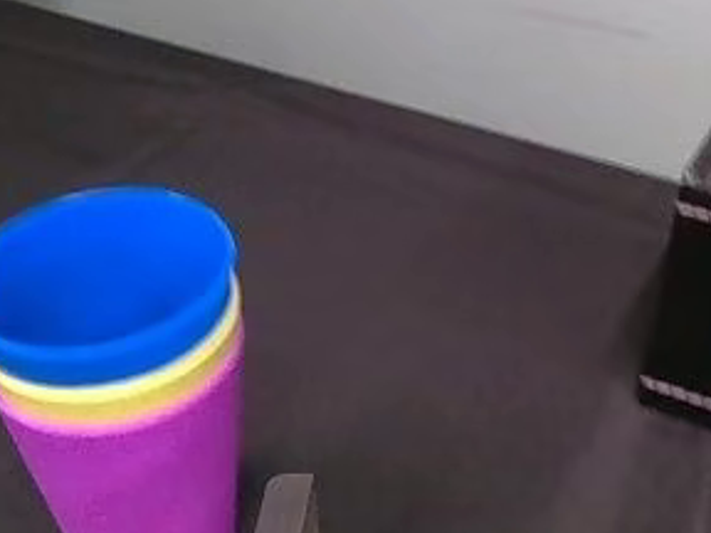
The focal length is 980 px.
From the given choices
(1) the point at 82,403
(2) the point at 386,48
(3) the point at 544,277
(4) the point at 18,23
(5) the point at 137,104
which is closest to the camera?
(1) the point at 82,403

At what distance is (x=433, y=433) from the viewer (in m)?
0.333

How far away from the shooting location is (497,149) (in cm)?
47.5

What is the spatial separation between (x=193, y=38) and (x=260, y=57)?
0.080 metres

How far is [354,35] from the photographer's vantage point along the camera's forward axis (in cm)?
82.6

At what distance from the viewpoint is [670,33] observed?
66.6 cm

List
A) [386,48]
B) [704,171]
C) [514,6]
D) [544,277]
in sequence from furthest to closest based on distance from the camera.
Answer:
1. [386,48]
2. [514,6]
3. [544,277]
4. [704,171]

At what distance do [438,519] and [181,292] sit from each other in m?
0.109

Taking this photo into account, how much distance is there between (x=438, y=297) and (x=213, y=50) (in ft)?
1.992

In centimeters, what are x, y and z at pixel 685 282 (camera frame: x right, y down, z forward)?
(10.4, 0.5, 29.9)

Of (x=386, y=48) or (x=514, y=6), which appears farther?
(x=386, y=48)

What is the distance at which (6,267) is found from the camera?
0.809 ft

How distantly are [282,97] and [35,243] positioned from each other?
28.3 centimetres

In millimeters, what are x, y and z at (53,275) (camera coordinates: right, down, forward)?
(-77, 2, 260)

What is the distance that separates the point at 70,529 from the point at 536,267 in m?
0.213

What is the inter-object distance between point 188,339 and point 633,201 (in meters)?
0.271

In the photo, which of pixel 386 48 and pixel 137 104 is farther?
pixel 386 48

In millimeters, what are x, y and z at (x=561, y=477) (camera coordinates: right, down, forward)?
(67, 68, 317)

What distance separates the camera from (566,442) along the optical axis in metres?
0.328

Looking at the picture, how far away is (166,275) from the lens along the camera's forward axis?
0.267 metres

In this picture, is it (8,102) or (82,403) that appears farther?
(8,102)

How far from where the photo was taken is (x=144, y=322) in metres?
0.278

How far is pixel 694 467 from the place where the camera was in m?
0.317
